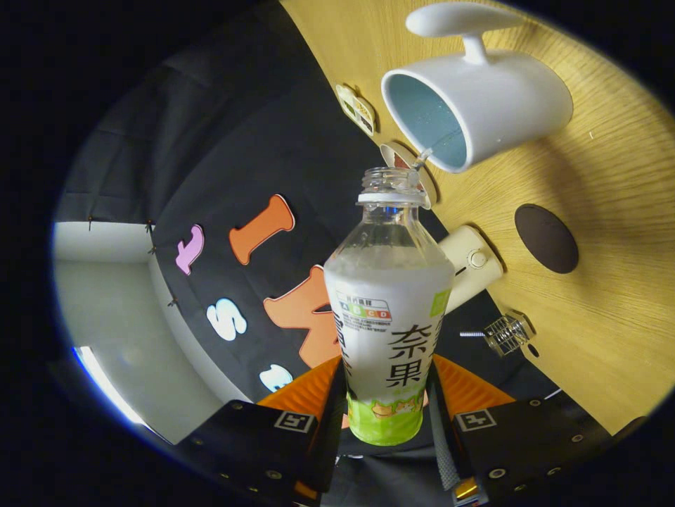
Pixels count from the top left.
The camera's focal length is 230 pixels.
Query: how far apart the surface at 219,146 and the surface at 487,248
A) 0.468 m
B) 1.504 m
C) 1.019 m
D) 0.691 m
Result: C
Query: Estimate the distance from the camera to the surface at 290,418.
A) 0.213 m
B) 0.069 m
C) 0.121 m
D) 0.375 m
Result: B
Query: What is the depth value of the surface at 551,298?
A) 0.119 m
B) 0.206 m
Result: B
Query: Estimate the distance from the camera to the surface at 487,248.
A) 0.098 m
B) 0.056 m
C) 0.172 m
D) 0.300 m
Result: D
Query: What's the length of the vector from the surface at 274,322 to the surface at 348,323?
A) 0.721 m
B) 0.337 m
C) 0.157 m
D) 1.545 m
Result: A
Query: What is the direct line distance between the surface at 290,418 and the surface at 319,136?
A) 1.166 m
B) 1.755 m
C) 0.515 m
D) 0.775 m
Result: D
